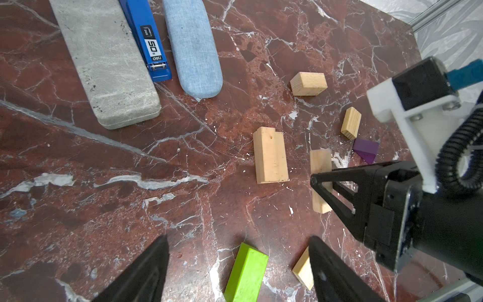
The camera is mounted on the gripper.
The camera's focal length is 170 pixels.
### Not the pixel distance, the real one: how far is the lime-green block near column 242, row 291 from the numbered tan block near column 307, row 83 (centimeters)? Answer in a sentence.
The segment joining the lime-green block near column 242, row 291 and the numbered tan block near column 307, row 83 has a length of 31.0cm.

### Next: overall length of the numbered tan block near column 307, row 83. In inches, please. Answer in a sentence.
The longest visible dimension of the numbered tan block near column 307, row 83 is 2.7in.

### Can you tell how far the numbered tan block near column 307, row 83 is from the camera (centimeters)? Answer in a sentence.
The estimated depth of the numbered tan block near column 307, row 83 from the camera is 30.5cm.

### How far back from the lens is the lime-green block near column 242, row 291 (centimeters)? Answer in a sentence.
The z-distance from the camera to the lime-green block near column 242, row 291 is 19.6cm.

